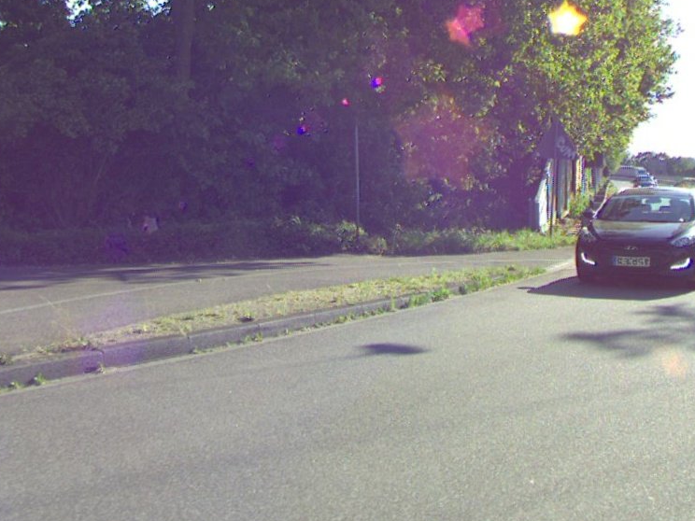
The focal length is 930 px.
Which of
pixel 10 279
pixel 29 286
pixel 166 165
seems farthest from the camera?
pixel 166 165

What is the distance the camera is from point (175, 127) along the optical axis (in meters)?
17.2

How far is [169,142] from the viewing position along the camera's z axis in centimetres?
1731

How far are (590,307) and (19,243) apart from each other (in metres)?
8.86

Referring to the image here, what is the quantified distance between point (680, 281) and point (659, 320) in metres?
4.61

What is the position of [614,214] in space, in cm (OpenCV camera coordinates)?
(417, -74, 1552)

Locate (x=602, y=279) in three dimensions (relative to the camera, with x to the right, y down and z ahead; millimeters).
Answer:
(3799, 249, 14849)

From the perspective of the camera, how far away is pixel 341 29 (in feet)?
74.2

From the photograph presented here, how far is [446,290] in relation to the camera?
41.0ft

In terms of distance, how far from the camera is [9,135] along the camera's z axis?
15.6m

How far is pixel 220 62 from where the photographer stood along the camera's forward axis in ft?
70.4

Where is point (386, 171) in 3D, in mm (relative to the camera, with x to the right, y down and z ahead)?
(886, -2061, 22390)

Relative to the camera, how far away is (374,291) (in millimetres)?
11531

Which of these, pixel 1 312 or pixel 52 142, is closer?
pixel 1 312

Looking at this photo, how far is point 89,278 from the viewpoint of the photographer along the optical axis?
1232 centimetres

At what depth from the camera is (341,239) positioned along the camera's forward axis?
1892 cm

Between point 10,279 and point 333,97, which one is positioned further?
point 333,97

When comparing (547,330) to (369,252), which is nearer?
(547,330)

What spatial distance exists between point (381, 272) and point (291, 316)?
5.07 metres

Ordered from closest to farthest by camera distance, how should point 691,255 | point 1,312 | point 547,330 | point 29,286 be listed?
1. point 1,312
2. point 547,330
3. point 29,286
4. point 691,255

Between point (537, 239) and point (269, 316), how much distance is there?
14.7 metres

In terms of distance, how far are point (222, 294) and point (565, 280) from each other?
6167 millimetres

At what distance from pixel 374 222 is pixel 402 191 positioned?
4.26 feet
